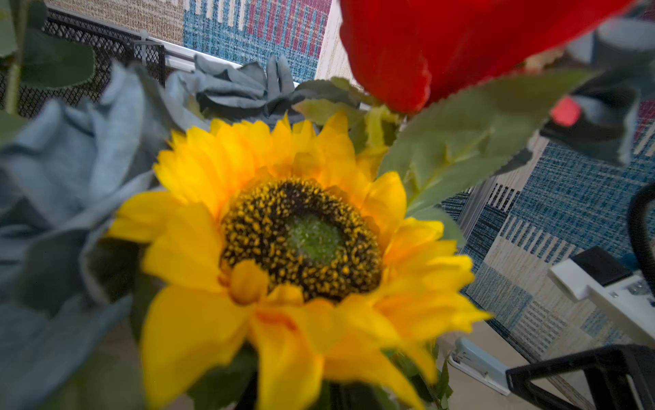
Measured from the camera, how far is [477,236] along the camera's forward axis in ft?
2.30

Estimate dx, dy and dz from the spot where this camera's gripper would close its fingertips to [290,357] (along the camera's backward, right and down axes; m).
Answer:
(0.041, -0.006, -0.015)

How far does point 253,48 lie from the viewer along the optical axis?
0.38 m

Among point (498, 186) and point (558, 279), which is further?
point (498, 186)

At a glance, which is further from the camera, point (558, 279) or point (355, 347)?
point (558, 279)

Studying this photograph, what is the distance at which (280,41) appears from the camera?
1.264 ft

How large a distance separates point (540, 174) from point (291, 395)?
77.3 centimetres

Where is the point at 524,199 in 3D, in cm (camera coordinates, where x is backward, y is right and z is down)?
(-59.5, 54.2, 0.0)

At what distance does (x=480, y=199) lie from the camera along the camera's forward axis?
27.00 inches

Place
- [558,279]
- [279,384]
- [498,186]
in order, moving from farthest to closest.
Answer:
[498,186]
[558,279]
[279,384]

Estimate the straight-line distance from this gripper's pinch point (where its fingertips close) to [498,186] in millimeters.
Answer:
770

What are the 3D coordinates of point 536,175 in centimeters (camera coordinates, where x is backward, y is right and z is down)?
(-57.6, 55.5, -5.5)

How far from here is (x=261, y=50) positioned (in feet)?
1.25

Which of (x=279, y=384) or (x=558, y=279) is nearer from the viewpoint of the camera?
(x=279, y=384)

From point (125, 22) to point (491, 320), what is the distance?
39.08 inches

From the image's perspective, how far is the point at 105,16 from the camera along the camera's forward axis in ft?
1.01

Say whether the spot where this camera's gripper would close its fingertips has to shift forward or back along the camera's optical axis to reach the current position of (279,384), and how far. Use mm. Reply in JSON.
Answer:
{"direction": "back", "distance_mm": 46}

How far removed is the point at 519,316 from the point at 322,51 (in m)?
0.76

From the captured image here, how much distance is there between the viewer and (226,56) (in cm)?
37.0

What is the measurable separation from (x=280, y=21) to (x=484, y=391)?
69.0cm

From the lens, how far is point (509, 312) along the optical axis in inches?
24.18

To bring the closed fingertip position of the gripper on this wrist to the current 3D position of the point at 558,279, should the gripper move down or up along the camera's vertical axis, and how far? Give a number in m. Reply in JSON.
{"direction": "down", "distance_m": 0.027}

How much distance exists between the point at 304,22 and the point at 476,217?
68.0cm

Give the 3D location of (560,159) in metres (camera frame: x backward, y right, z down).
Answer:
(-0.537, 0.574, -0.088)

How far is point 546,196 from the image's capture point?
1.824 ft

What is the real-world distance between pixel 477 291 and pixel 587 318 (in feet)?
0.74

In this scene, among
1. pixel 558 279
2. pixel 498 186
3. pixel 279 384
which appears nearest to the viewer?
pixel 279 384
